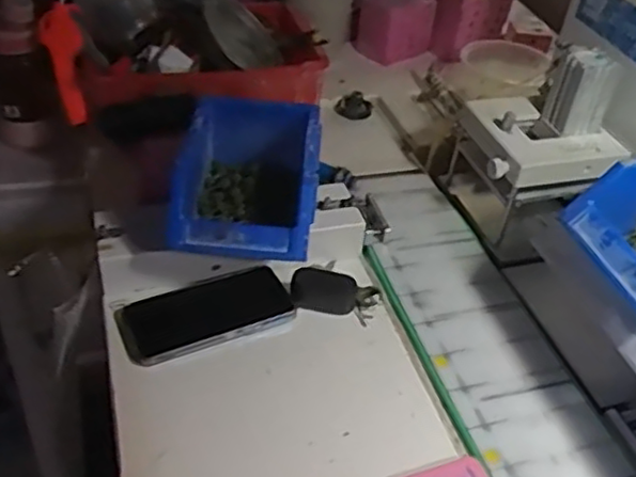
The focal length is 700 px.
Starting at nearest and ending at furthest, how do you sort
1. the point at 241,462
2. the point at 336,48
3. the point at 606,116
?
the point at 241,462, the point at 606,116, the point at 336,48

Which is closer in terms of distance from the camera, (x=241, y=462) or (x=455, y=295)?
(x=241, y=462)

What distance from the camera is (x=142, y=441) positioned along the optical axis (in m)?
0.54

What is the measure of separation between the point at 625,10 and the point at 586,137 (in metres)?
0.14

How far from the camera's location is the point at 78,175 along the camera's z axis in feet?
2.88

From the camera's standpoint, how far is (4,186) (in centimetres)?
88.2

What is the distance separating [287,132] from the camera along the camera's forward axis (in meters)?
0.71

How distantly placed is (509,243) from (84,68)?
1.796 feet

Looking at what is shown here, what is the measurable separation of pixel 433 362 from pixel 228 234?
208mm

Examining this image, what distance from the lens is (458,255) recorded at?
70.7 cm

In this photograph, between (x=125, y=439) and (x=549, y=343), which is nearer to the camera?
(x=125, y=439)

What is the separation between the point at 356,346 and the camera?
0.62 meters

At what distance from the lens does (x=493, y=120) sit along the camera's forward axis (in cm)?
71.3

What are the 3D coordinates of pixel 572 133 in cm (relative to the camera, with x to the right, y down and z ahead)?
(25.7, -10.6, 70.3)

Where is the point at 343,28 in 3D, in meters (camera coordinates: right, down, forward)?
(0.040, -0.326, 1.078)

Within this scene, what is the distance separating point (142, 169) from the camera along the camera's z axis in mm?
799

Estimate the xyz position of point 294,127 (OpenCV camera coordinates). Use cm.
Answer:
(-2.4, -11.3, 71.0)

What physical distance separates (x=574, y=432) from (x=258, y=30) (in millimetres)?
652

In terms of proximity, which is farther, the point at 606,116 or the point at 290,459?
the point at 606,116

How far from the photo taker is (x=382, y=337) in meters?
0.63

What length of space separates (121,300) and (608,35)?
564mm

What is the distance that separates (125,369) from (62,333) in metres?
0.12

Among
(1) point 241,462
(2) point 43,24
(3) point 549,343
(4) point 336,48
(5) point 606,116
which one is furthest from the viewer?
(4) point 336,48
